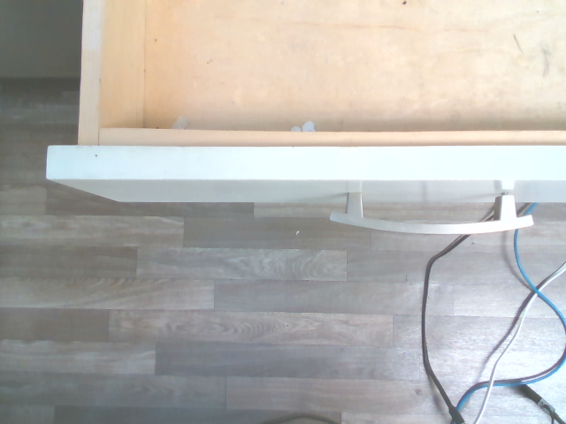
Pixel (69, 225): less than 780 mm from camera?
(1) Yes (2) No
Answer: 2
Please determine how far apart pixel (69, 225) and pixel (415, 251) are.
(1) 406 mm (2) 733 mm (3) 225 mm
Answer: 2
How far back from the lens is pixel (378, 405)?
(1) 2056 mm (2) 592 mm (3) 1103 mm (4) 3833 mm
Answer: 3
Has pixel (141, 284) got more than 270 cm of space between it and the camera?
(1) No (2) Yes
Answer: 1
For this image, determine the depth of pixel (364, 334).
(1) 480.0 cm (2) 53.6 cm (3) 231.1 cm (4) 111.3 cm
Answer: 4
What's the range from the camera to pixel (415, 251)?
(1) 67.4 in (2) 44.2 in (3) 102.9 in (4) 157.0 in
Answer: 2
